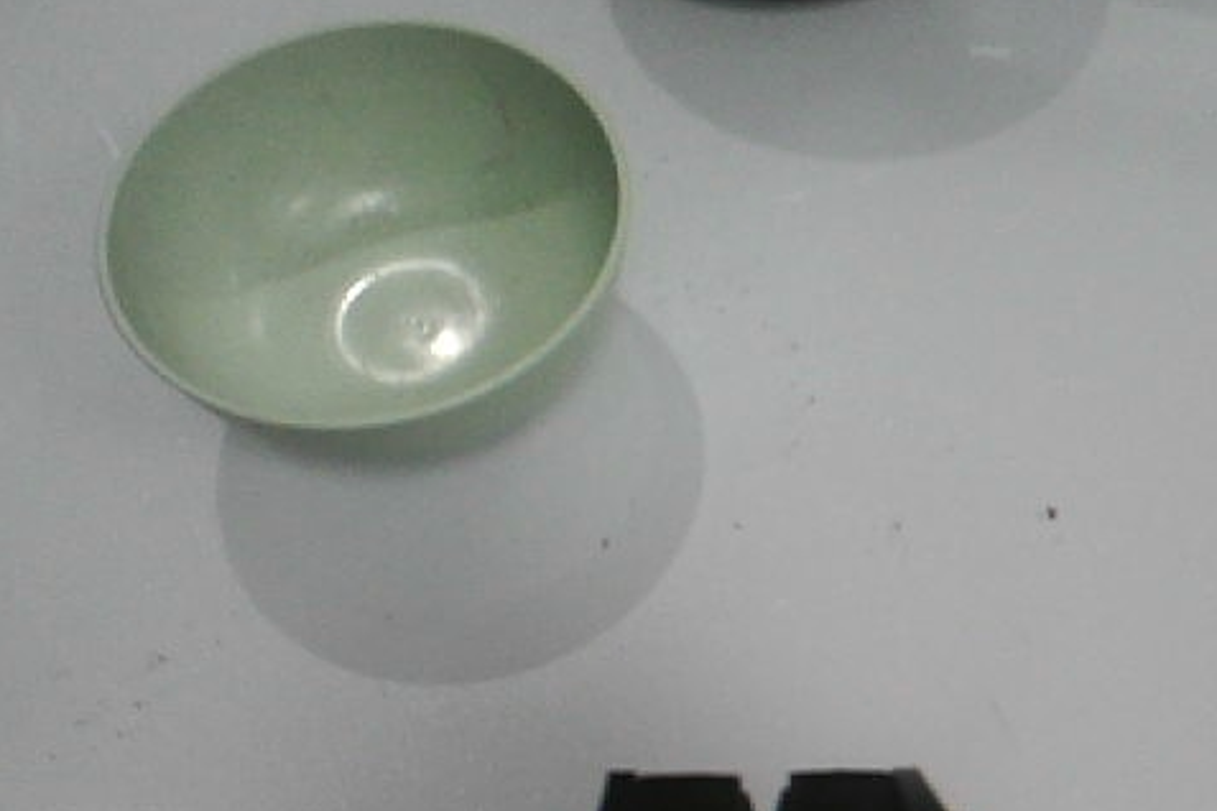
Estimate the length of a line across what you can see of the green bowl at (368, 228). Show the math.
Physical size ≈ 13.2 cm
Opposite edges: (105, 226), (623, 226)
Apparent size = 623 − 105 = 518 px
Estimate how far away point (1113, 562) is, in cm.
34.2
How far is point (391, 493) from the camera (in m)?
0.35
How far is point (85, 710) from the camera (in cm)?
32.3
